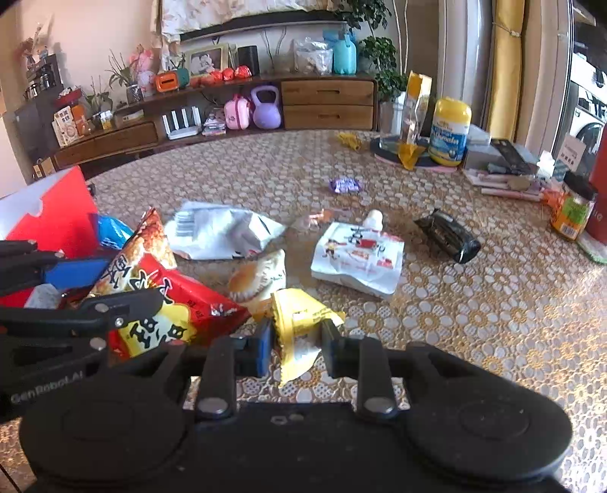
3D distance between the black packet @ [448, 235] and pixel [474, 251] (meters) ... 0.03
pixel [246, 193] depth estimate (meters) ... 0.37
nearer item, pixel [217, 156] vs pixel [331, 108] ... pixel [217, 156]
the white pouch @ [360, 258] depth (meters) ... 0.22
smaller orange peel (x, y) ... no smaller orange peel in view
